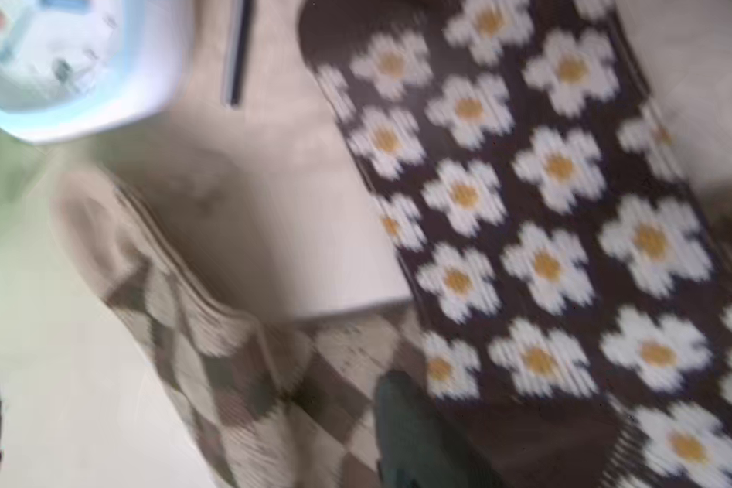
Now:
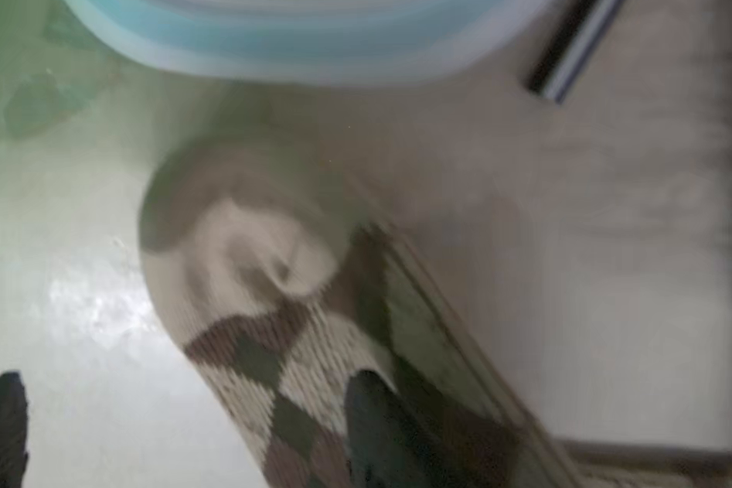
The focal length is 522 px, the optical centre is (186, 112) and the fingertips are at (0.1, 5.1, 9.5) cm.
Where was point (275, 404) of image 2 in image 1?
[150, 323]
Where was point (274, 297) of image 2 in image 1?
[139, 257]
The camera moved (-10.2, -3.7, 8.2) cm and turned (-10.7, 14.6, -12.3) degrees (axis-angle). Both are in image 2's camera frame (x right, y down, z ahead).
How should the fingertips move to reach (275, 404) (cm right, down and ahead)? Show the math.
Match in image 1: (150, 323)
Lens distortion: small
With the camera's turn undone = (150, 323) rotated by (10.7, -14.6, 12.3) degrees = (-18, 199)
Disparity in x = -18 - 275 = -293 px
Pixels from centre = -18 - 186 = -204 px
Depth = (focal length * move right - pixels from centre * move ahead) / disparity = (522 * (-10.2) - (-204) * 8.2) / (-293) = (-5324.4 - (-1672.8)) / (-293) = -3651.6 / (-293) = 12.5 cm
Right of the camera ~ 2.1 cm
Down from the camera ~ 6.5 cm
Offset = (right, down, depth) - fingertips = (2.1, 6.5, 12.5) - (0.1, 5.1, 9.5) = (2.0, 1.4, 3.0) cm
Would closing now pinch that exact spot? no
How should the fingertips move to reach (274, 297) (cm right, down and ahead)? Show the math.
Match in image 1: (139, 257)
Lens distortion: small
With the camera's turn undone = (139, 257) rotated by (10.7, -14.6, 12.3) degrees = (-18, 134)
Disparity in x = -18 - 274 = -292 px
Pixels from centre = -18 - 186 = -204 px
Depth = (focal length * move right - pixels from centre * move ahead) / disparity = (522 * (-10.2) - (-204) * 8.2) / (-292) = (-5324.4 - (-1672.8)) / (-292) = -3651.6 / (-292) = 12.5 cm
Right of the camera ~ 2.1 cm
Down from the camera ~ 4.1 cm
Offset = (right, down, depth) - fingertips = (2.1, 4.1, 12.5) - (0.1, 5.1, 9.5) = (2.0, -1.0, 3.0) cm
Would closing now pinch that exact spot? no
